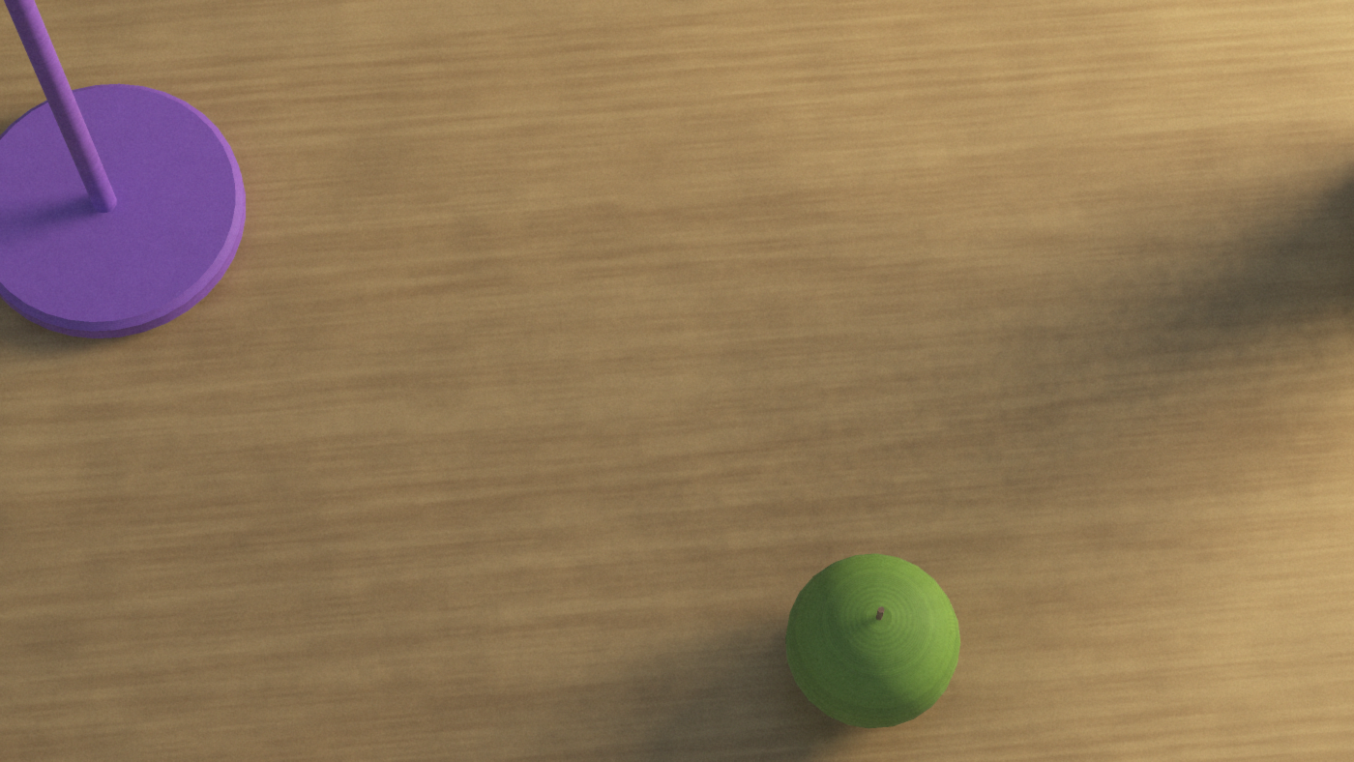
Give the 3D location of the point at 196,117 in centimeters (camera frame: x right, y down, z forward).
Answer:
(-21.1, -11.6, 117.8)

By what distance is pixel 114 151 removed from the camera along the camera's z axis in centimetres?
117.2

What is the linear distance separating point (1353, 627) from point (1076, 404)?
0.483ft

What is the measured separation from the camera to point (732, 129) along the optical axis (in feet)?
3.92

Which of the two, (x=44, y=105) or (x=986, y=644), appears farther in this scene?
(x=44, y=105)

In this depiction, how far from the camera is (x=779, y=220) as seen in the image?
1178mm

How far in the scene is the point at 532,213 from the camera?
46.39 inches

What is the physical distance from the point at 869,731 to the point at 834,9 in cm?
33.6

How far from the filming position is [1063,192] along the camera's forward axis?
118.5cm

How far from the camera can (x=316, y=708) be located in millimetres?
1093

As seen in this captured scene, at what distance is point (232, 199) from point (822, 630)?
1.072ft

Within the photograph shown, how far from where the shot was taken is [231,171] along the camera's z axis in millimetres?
1169

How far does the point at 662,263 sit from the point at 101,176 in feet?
0.80

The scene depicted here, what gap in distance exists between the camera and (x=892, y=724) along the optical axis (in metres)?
1.06

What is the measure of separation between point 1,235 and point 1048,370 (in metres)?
0.45

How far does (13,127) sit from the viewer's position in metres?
1.18

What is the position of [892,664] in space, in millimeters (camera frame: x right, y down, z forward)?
(83, 110, 1041)

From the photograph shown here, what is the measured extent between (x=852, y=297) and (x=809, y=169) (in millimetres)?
64

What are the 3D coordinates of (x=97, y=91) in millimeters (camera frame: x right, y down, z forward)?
(-255, -128, 1183)
